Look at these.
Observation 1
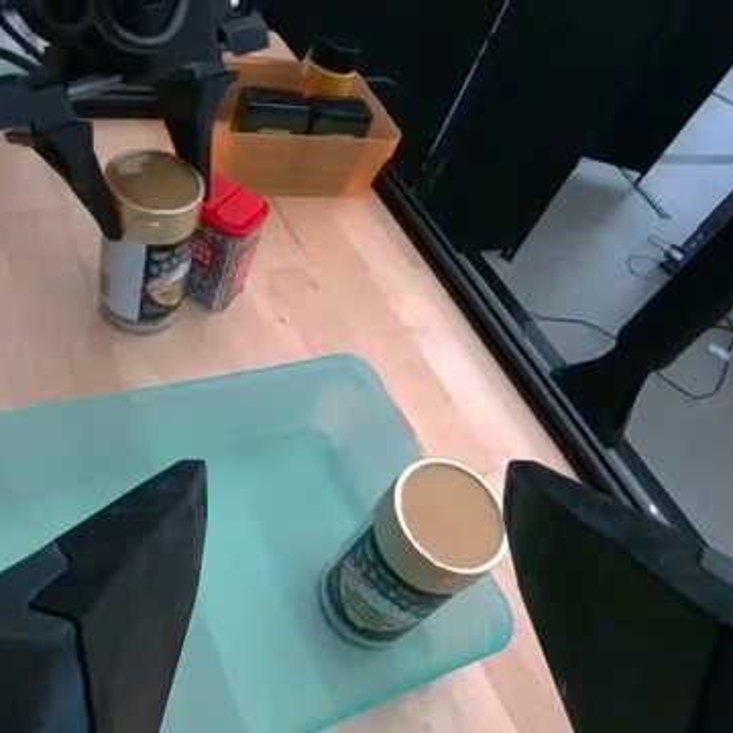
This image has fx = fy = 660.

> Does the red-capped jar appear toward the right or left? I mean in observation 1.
left
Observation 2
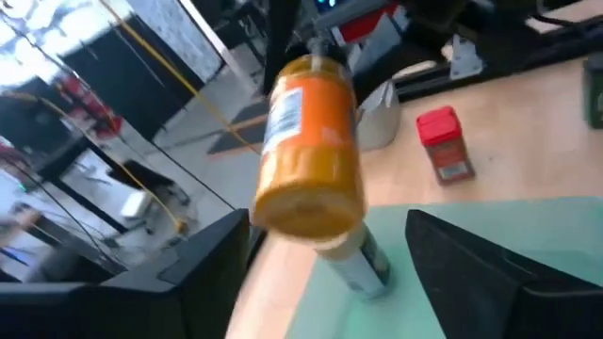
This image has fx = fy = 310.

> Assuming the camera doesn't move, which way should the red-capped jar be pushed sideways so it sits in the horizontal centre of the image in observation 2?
left
